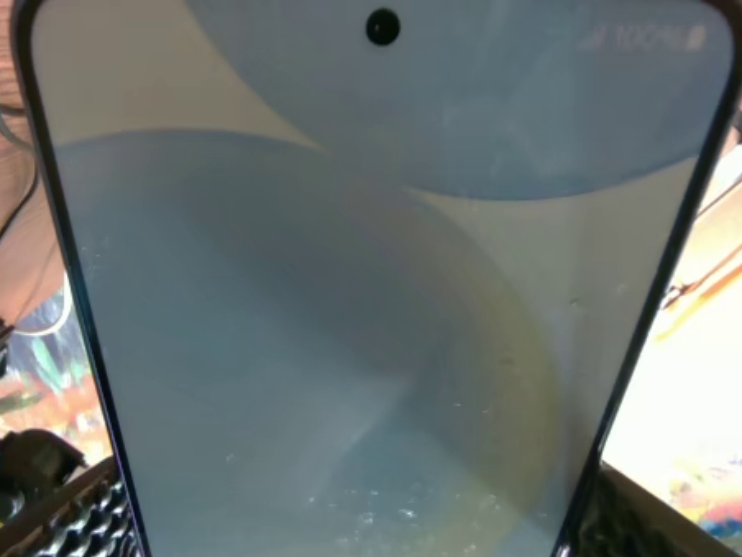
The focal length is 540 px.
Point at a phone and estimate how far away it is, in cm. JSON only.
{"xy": [348, 331], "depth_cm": 6.9}
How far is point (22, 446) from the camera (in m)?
0.513
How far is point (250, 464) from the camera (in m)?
0.081
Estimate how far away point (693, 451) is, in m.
1.113
